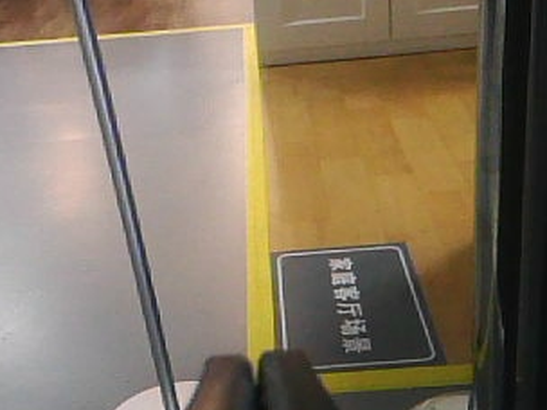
Query: Which is further off, the spot at (304,20) or the spot at (429,137)?
[A] the spot at (429,137) [B] the spot at (304,20)
Result: [B]
Query: How far away from the viewer does the spot at (161,182) sit?
[A] 1.5 m [B] 2.4 m
Result: [B]
Query: Tell me how far into the scene the spot at (310,387) sits, measured from the camera. A rough figure will do.
Result: 0.1 m
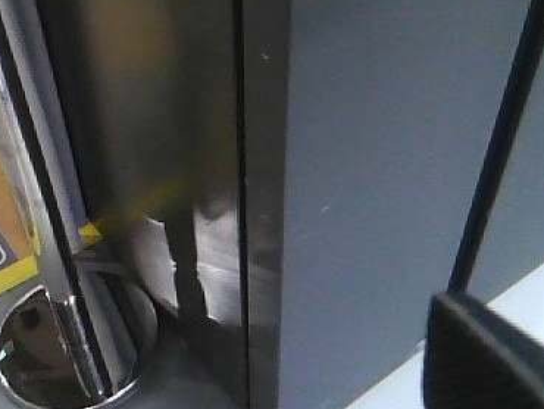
Query: Which is further off, the spot at (188,128) or the spot at (341,372)?
[A] the spot at (341,372) [B] the spot at (188,128)
Result: [A]
Query: How far away from the viewer does the spot at (316,99) sit?
[A] 1.4 m [B] 2.8 m [C] 0.7 m
Result: [C]
Query: Tell me how far into the scene the spot at (455,393) sits, measured from the camera. A rough figure will do.
Result: 0.1 m
